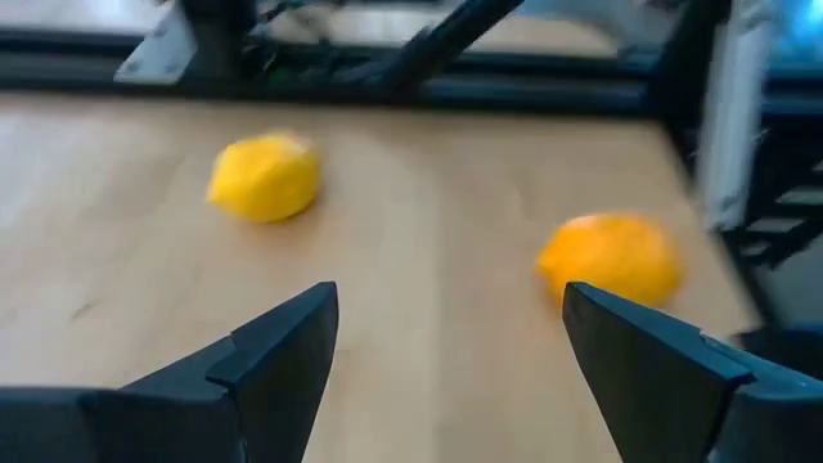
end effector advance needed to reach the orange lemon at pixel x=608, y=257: 9.9 cm.
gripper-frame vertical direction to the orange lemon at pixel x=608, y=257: Down.
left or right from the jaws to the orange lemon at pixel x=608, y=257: Right.
